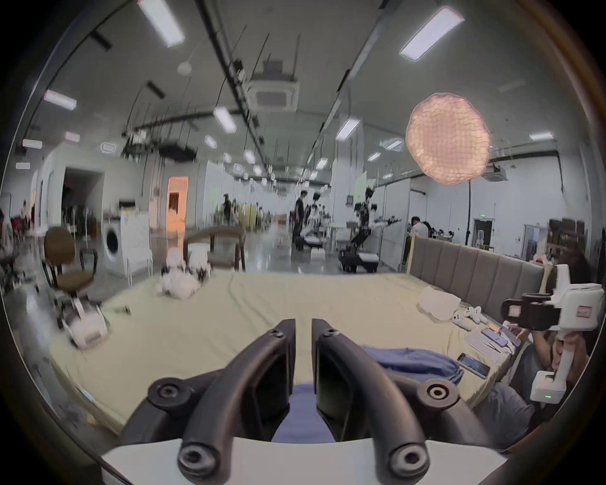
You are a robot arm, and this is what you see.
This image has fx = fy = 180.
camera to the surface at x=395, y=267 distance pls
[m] The depth is 3.125 m.
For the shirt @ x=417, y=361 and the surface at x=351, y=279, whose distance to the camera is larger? It's the surface at x=351, y=279.
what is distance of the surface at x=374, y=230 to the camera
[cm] Maybe 415.6 cm.
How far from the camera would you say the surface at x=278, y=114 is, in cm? Roughly 590.7 cm.
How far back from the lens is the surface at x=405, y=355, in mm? Around 454 mm.
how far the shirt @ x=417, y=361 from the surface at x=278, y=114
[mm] My estimate is 7873 mm.
